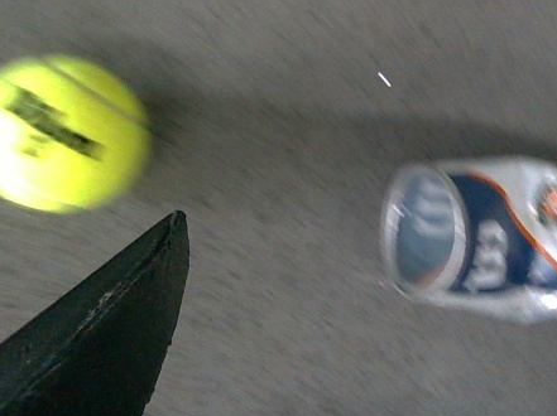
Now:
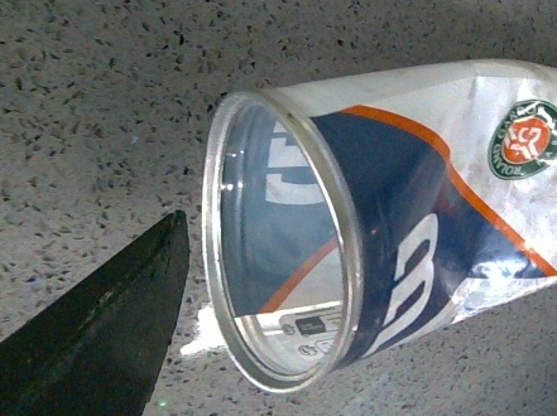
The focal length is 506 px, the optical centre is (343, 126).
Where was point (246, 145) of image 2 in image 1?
[409, 194]
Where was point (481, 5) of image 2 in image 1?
[538, 141]
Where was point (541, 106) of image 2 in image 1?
out of view
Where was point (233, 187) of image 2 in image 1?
[399, 215]
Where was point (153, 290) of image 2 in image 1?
on the gripper
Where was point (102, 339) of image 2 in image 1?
on the gripper
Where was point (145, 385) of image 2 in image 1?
on the gripper
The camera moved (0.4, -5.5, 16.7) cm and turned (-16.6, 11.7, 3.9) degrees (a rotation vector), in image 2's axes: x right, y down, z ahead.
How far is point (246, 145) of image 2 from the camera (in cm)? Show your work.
Same point in image 1: (409, 194)
Lens distortion: small
Corrected for the turn = (409, 194) rotated by (16.6, -11.7, -3.9) degrees = (304, 45)
Disparity in y = 45 - 145 = -100 px
Pixels from centre = 45 - 126 = -81 px
Depth = (focal length · move down - pixels from centre · move ahead) / disparity = (506 · (-5.5) - (-81) · 16.7) / (-100) = (-2783 - (-1352.7)) / (-100) = -1430.3 / (-100) = 14.3 cm
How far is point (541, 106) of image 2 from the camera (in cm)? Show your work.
Same point in image 1: out of view, so can't triangulate
Depth by eye ≈ 15.3 cm
